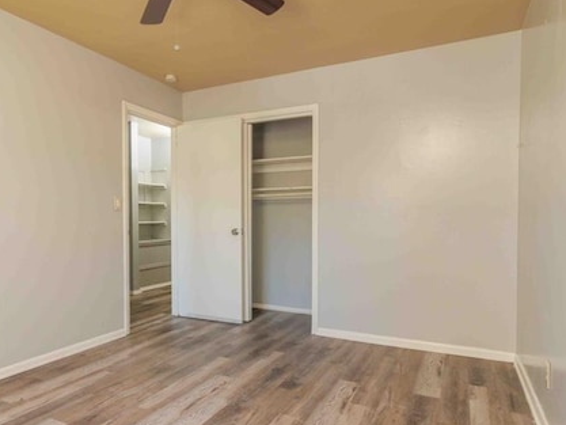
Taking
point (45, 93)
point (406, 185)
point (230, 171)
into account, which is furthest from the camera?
point (230, 171)

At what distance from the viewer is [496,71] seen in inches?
126

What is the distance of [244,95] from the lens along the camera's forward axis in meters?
4.08

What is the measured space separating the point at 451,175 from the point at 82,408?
3.06 metres

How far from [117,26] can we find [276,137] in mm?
2306

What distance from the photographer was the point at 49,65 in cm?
285

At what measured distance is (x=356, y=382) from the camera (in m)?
2.59

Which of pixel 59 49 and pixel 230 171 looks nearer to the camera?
pixel 59 49

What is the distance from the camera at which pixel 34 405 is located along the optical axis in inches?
81.5

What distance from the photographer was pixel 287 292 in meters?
4.69

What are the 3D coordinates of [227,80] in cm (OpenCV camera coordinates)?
(-58, -131, 403)

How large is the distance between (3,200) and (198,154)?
2.04m

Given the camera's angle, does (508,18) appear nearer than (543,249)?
No

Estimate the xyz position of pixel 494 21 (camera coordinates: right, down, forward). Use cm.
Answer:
(144, -131, 299)

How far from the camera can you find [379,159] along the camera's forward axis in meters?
3.51

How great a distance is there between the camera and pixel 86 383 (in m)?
2.39

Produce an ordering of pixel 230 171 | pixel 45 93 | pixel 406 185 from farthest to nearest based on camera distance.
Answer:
pixel 230 171 → pixel 406 185 → pixel 45 93

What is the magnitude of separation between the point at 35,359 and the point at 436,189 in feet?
10.9

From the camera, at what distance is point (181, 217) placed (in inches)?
169

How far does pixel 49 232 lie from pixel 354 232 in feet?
8.17

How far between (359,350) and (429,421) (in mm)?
1172

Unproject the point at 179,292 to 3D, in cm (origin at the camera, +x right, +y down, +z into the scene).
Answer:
(-117, 90, 428)

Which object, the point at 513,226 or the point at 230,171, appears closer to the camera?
the point at 513,226
